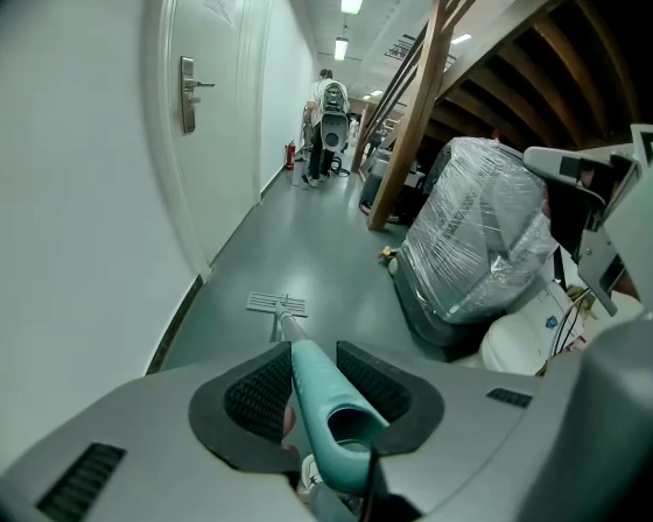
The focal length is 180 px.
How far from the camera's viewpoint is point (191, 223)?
869 mm

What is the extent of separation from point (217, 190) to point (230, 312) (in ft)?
2.870

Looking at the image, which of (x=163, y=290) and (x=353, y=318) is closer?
(x=163, y=290)

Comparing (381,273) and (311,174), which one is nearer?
(381,273)

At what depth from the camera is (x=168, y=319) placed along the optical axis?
768 millimetres

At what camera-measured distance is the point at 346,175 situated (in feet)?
11.687

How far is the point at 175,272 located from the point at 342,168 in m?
3.803

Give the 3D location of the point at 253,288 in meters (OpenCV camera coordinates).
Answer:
(-0.519, 0.199, 1.191)

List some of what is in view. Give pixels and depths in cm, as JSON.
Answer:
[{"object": "floor", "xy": [324, 252], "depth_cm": 162.9}]

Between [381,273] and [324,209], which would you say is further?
[324,209]

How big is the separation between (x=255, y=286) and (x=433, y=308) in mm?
1212

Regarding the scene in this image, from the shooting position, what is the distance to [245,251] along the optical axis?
4.657ft

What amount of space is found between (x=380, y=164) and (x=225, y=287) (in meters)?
2.053

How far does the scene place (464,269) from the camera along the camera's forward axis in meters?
0.849

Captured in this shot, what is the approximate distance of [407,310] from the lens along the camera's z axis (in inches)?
49.08

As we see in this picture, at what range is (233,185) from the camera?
4.344 feet

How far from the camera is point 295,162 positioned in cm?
359.1

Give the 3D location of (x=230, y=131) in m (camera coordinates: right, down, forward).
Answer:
(-0.687, -0.957, 1.001)
